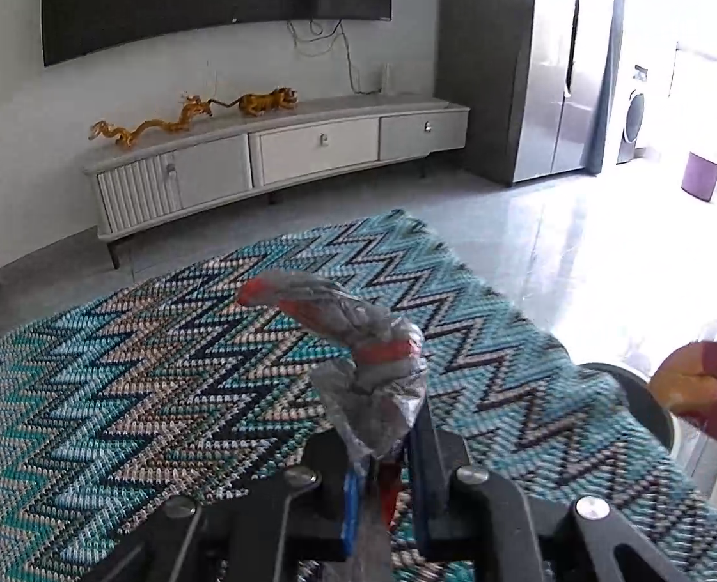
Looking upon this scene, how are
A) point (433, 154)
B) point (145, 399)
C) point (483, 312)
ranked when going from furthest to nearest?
point (433, 154) > point (483, 312) > point (145, 399)

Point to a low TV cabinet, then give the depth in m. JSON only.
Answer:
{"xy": [277, 154], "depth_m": 1.471}

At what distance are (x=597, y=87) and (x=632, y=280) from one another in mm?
1461

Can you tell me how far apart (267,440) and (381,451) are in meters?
0.17

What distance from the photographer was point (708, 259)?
1.38 metres

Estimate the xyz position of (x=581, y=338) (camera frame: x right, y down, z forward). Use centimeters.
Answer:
(63.1, 13.5, 98.5)

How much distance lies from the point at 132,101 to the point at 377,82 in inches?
46.83

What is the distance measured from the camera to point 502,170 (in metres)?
1.87

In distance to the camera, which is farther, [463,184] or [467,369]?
[463,184]

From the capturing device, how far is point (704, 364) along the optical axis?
0.316ft

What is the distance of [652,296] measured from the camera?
1140mm

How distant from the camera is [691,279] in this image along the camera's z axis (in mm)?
1235

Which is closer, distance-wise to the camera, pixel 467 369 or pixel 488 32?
pixel 467 369

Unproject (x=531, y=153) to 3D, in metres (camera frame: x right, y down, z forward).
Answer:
(0.896, -0.730, 1.824)

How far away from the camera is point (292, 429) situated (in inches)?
9.72

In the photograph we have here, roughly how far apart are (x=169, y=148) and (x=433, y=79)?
1.53 meters

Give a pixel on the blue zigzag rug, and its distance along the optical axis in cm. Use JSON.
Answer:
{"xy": [136, 378], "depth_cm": 27.7}

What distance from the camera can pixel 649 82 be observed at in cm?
231.5

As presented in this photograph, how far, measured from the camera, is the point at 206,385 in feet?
0.90
